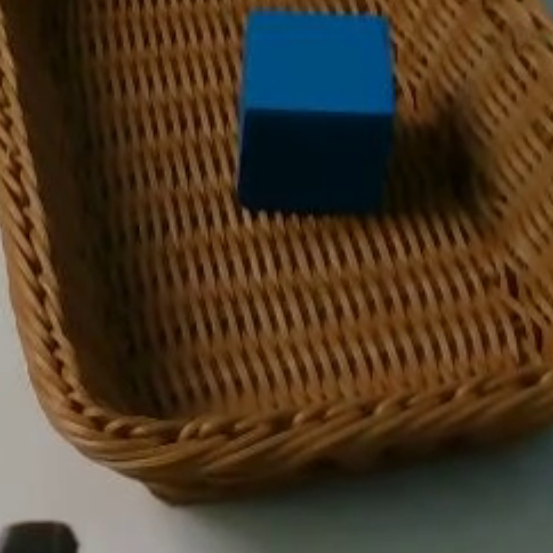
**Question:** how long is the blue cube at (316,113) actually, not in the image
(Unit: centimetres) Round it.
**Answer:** 7 cm

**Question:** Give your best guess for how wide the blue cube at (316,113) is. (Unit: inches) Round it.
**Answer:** 2 in

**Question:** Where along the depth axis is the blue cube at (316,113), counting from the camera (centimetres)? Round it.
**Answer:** 46 cm

